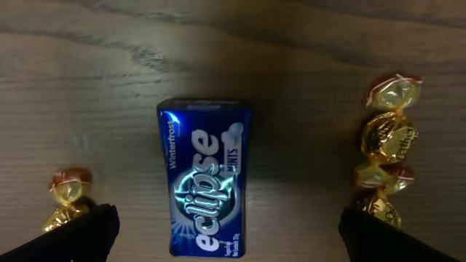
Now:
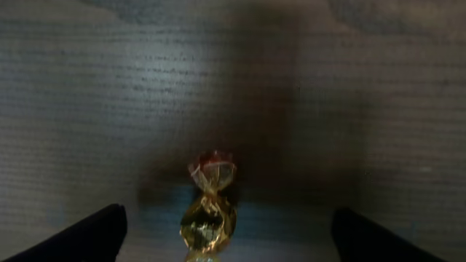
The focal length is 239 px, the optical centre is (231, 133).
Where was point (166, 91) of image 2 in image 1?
[21, 127]
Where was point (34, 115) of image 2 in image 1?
out of view
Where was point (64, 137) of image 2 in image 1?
out of view
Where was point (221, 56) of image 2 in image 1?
[58, 98]
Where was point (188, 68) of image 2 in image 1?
[34, 108]
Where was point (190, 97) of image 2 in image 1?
[42, 131]
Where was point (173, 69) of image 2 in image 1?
[22, 110]
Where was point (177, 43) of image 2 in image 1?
[20, 90]
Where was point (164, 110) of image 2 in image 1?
[24, 143]
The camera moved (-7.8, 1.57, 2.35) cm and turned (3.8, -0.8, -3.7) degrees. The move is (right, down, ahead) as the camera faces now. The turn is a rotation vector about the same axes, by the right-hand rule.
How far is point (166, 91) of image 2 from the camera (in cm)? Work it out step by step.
Same point in image 1: (21, 127)
Lens distortion: small
Without the rotation = (21, 127) rotated by (-3.8, 0.8, 3.7) degrees = (27, 130)
Disparity in x = 27 - 166 = -139 px
Pixels from centre = 27 - 231 = -204 px
Depth = (focal length · move right - pixels from centre · move ahead) / disparity = (239 · (-7.8) - (-204) · 2.35) / (-139) = (-1864.2 - (-479.4)) / (-139) = -1384.8 / (-139) = 10.0 cm
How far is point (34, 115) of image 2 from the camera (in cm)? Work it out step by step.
Same point in image 1: out of view, so can't triangulate
Estimated depth ≈ 10.2 cm
